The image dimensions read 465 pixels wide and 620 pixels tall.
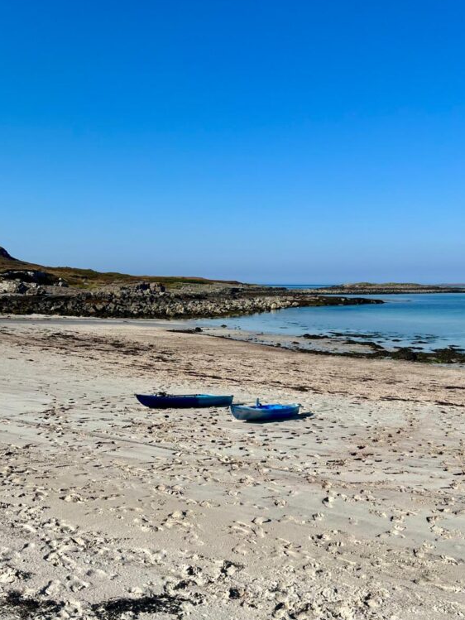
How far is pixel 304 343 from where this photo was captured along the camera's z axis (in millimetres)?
35278

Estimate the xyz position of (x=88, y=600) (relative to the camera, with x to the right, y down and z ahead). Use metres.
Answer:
(-1.51, 3.05, 5.55)

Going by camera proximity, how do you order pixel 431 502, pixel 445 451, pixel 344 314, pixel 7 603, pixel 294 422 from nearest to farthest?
pixel 7 603 → pixel 431 502 → pixel 445 451 → pixel 294 422 → pixel 344 314

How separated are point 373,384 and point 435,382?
10.0 ft

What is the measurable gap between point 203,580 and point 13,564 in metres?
2.24

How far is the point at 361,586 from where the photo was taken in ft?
19.3

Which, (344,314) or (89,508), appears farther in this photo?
(344,314)

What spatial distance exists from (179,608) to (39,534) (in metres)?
2.50

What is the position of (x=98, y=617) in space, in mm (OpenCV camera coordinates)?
(-1341, 3080, 5270)

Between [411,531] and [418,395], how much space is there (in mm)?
11726

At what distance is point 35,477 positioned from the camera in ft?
29.9

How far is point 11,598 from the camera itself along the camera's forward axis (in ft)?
18.3

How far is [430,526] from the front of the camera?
746 cm

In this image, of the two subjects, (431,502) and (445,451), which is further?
(445,451)

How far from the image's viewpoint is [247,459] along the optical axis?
34.2ft

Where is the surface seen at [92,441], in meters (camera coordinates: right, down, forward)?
(-2.97, 2.81, 11.32)

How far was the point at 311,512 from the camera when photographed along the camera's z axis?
789cm

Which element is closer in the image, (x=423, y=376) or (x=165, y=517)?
(x=165, y=517)

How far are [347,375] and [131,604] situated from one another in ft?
60.3

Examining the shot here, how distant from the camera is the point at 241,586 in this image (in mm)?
5873

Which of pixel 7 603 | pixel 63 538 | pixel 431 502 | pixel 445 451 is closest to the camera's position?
pixel 7 603

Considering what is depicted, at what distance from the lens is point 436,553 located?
6.65 metres

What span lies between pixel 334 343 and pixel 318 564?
2975 cm
